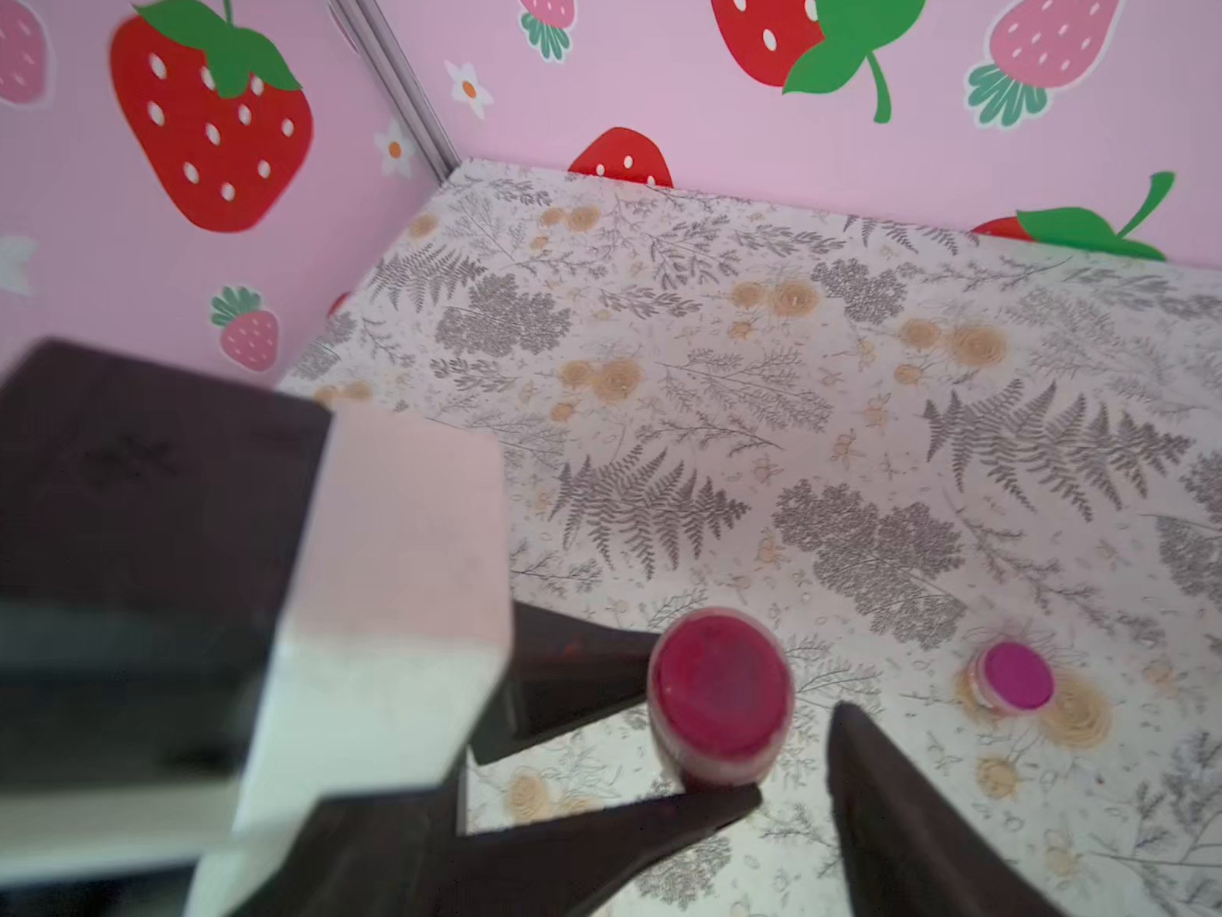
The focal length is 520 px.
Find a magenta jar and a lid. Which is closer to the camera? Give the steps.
Magenta jar: pixel (720, 686), depth: about 10.7 cm
Lid: pixel (1019, 676), depth: about 27.7 cm
Comparison: 10.7 < 27.7
Closer to the camera: magenta jar
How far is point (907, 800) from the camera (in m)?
0.071
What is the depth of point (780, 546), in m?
0.371
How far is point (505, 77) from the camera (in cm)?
58.0
